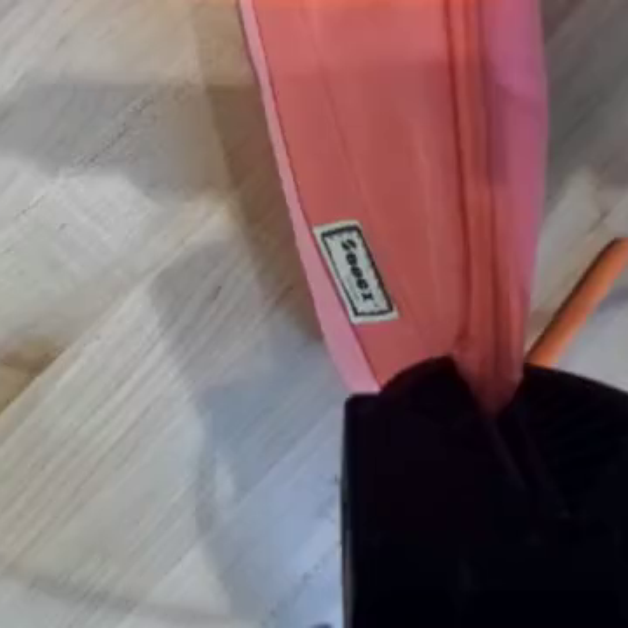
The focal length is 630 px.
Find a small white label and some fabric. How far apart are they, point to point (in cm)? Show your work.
Small white label: pixel (367, 302), depth ~ 19.0 cm
Fabric: pixel (402, 79), depth ~ 17.0 cm
Gap across the image ~ 6.0 cm
Depth gap = 19.0 - 17.0 = 2.0 cm
Straight-line distance = sqrt(gap across the image**2 + depth gap**2) = sqrt(6.0**2 + 2.0**2) = 6.3 cm
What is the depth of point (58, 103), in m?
0.221
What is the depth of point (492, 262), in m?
0.170
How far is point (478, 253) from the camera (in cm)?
17.0
